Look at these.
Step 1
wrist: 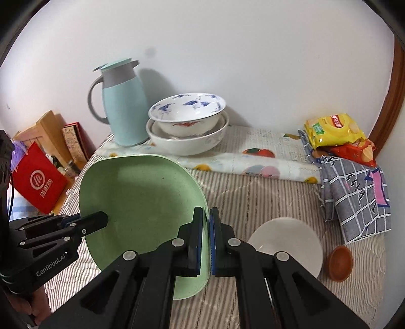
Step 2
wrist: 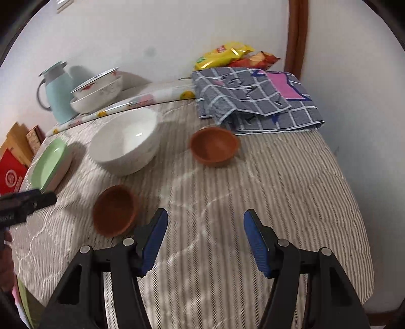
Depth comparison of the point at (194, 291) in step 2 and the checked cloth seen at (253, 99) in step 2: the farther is the checked cloth seen at (253, 99) in step 2.
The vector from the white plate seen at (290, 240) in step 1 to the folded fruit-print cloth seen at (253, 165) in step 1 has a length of one hundred sixty-seven millimetres.
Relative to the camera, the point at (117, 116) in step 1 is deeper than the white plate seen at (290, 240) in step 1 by one hundred twenty-seven millimetres.
